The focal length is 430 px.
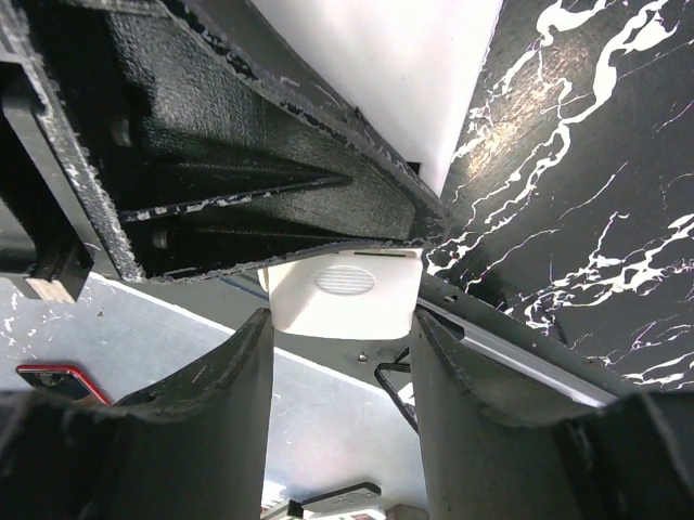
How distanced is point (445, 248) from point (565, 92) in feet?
0.432

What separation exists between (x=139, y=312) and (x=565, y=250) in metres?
0.376

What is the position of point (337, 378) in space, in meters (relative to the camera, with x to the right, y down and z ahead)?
(-0.014, 0.121, 0.453)

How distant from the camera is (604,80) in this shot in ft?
0.773

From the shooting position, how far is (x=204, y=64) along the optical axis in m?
0.075

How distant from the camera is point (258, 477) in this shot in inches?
4.27

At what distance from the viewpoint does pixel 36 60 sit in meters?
0.058

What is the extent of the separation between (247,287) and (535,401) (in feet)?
1.054

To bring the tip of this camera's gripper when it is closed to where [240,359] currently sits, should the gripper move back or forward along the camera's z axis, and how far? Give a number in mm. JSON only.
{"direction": "back", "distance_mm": 52}

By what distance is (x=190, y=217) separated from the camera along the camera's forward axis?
0.105m

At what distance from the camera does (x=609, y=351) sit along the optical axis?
1.304 ft

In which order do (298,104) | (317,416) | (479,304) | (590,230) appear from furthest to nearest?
(317,416) > (479,304) > (590,230) > (298,104)

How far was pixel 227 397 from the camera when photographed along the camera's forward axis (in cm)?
8.0

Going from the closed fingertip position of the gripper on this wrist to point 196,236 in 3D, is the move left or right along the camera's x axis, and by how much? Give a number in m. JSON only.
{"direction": "left", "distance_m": 0.037}

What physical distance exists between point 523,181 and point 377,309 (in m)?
0.186

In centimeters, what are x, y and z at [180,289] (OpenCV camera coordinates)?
(-15.1, 2.2, 37.4)

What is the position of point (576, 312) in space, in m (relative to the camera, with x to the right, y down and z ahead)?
(0.195, 0.041, 0.365)

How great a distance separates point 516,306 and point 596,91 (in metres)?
0.183

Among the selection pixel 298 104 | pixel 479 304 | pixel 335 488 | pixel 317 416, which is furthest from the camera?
pixel 335 488

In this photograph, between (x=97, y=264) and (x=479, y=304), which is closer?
(x=97, y=264)

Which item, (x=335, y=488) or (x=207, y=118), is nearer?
(x=207, y=118)

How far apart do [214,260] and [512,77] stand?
0.211 meters

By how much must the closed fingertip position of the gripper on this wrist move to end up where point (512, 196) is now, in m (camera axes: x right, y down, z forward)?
(0.112, -0.066, 0.142)

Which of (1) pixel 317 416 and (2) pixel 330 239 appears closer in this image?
(2) pixel 330 239

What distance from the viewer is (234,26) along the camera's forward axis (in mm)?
65

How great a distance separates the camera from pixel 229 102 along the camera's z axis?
81 mm

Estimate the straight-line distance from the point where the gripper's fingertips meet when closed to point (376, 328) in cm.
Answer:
1.1
